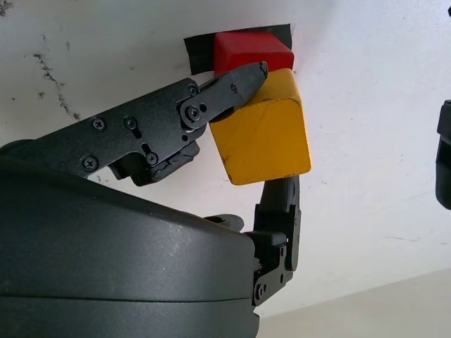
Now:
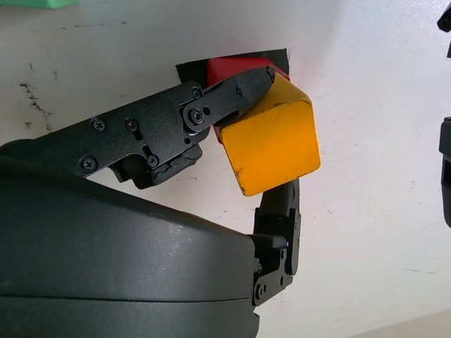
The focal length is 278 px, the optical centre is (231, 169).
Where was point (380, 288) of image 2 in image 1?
[367, 254]
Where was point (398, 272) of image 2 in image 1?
[384, 240]
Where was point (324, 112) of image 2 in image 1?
[323, 87]
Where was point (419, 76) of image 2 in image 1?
[415, 53]
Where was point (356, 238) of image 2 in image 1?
[348, 207]
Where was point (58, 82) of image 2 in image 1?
[71, 54]
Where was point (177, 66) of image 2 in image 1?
[185, 39]
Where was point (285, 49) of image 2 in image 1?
[288, 24]
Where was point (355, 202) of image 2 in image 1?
[348, 173]
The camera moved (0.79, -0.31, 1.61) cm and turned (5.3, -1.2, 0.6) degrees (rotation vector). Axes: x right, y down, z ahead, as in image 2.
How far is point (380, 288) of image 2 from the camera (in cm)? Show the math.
In image 1: (367, 254)
Lens distortion: small
Corrected for the turn = (367, 254) rotated by (-5.3, 1.2, -0.6) degrees = (380, 283)
Shift in y = 283 − 288 = -5 px, too small to triangulate
Depth by eye ≈ 44.6 cm
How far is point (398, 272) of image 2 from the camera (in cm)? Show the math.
In image 1: (384, 240)
Lens distortion: small
Corrected for the turn = (384, 240) rotated by (-5.3, 1.2, -0.6) degrees = (397, 267)
Shift in y = 267 − 272 = -5 px, too small to triangulate
Depth by eye ≈ 42.8 cm
